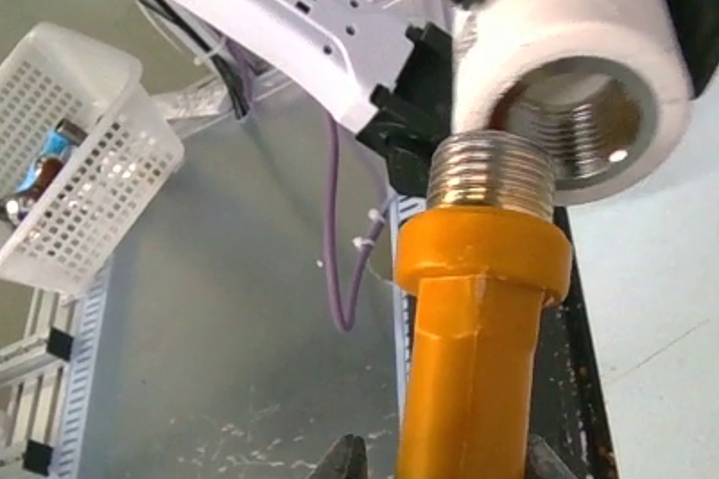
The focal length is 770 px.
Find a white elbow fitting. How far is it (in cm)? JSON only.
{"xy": [571, 61], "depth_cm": 11.3}
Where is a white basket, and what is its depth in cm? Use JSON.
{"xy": [69, 76], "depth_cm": 95.2}
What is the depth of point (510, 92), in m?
0.119
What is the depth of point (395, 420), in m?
0.551
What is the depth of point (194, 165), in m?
0.815
